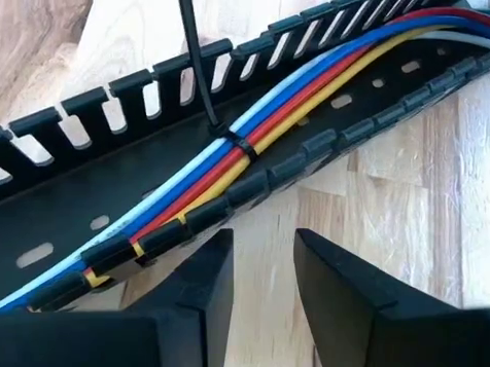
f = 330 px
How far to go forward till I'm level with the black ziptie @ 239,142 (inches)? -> ~1.0 inches
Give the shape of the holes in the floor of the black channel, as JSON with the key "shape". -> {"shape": "elongated oval"}
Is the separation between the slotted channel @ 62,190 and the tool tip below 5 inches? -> yes
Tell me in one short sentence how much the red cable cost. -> The photo can't show what the red cable cost.
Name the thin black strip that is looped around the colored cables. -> A zip tie
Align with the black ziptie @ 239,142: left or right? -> left
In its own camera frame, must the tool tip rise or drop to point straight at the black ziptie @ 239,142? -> up
